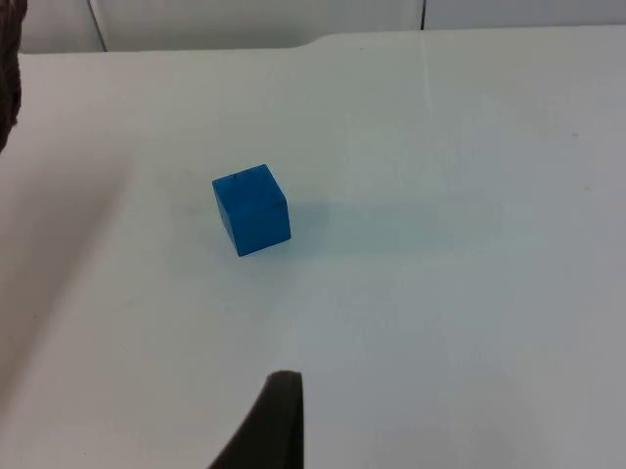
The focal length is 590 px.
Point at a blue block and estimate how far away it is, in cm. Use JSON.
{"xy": [251, 209], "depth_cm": 47.5}
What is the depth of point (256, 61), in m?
0.706
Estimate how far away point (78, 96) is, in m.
0.678
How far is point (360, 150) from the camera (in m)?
0.591
